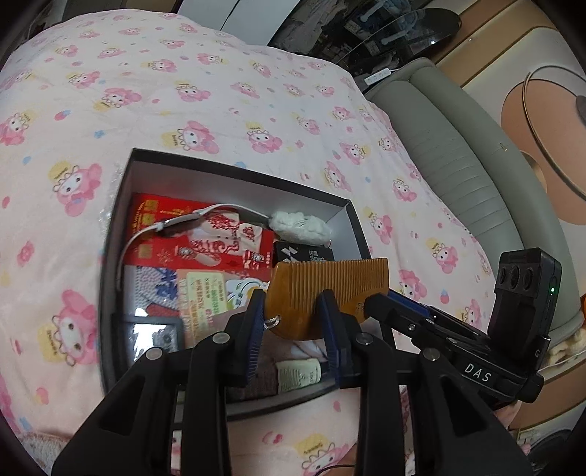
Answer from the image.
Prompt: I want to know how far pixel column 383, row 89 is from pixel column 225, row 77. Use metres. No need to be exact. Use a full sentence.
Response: The distance of pixel column 383, row 89 from pixel column 225, row 77 is about 0.97 metres.

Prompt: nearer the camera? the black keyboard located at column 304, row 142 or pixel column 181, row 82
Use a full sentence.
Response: I don't see any black keyboard in this image.

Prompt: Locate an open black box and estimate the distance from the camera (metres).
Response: column 235, row 171, 0.23 metres

